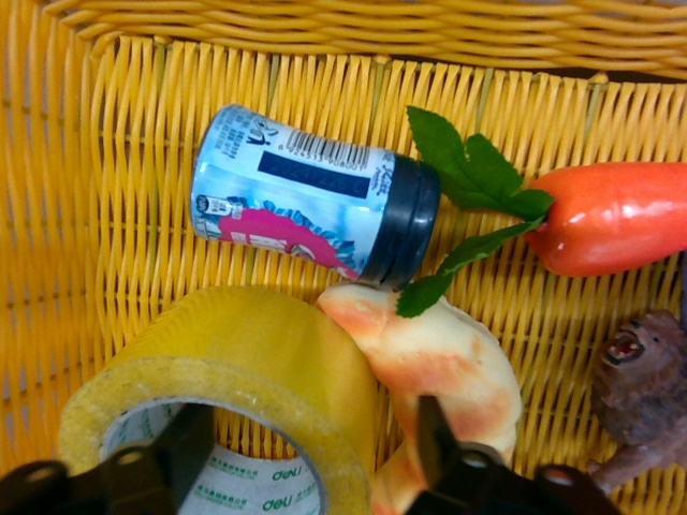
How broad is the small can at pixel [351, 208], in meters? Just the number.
0.041

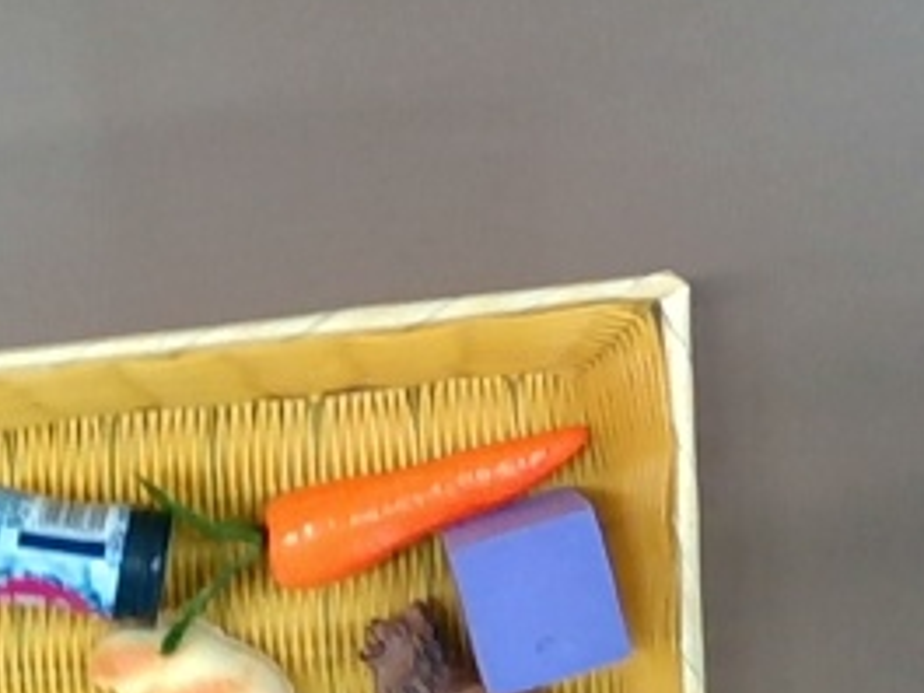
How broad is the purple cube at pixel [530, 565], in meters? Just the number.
0.060

